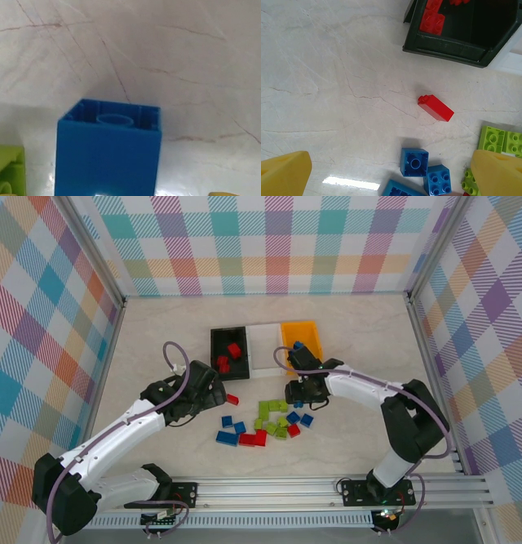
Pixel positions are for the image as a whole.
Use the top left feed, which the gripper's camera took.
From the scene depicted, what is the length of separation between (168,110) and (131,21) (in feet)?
0.12

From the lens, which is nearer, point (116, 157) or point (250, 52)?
point (116, 157)

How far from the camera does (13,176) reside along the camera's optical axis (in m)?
0.13

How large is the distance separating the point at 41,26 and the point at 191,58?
58mm

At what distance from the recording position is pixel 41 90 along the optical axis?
12.6 cm

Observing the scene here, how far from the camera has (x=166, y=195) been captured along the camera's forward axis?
0.432 feet

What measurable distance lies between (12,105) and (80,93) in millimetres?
30

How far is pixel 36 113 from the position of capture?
12.8 centimetres

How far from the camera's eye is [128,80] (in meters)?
0.12

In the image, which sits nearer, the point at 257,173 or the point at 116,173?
the point at 116,173

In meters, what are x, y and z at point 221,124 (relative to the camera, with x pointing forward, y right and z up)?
(0.124, 0.034, -0.010)

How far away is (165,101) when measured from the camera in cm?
12.3

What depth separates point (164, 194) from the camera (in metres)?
0.13

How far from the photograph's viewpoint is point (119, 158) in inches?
3.55

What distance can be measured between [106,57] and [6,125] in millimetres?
51

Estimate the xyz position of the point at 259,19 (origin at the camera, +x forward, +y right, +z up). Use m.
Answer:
(0.115, 0.045, 0.028)

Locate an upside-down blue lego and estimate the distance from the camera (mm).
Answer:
[108,171], 92 mm

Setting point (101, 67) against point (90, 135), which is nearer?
point (90, 135)
